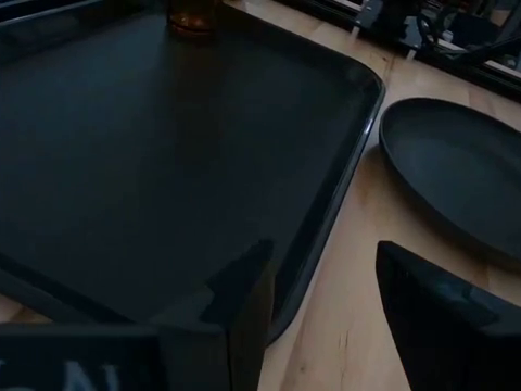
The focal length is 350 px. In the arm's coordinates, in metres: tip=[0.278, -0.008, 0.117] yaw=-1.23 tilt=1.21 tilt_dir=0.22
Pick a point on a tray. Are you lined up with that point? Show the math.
Tray: at (155, 150)
Going straight down, the gripper lands: below the picture
Gap right in the picture ≈ -0.102 m
Gap up in the picture ≈ 0.179 m
Picture right, in the arm's axes = (cos(yaw), sin(yaw)) = (cos(-1.23), sin(-1.23)) = (0.334, -0.942)
Picture up, in the arm's axes = (-sin(yaw), cos(yaw)) = (0.942, 0.334)
Move = gap right · picture right + gap up · picture up = -0.102 · (0.334, -0.942) + 0.179 · (0.942, 0.334) = (0.135, 0.156) m
New position = tip + move = (0.278, -0.008) + (0.135, 0.156) = (0.413, 0.148) m
Distance to move = √(0.135² + 0.156²) = 0.206 m
Lined up (within 0.02 m)? 0.206 ≥ 0.02, so no
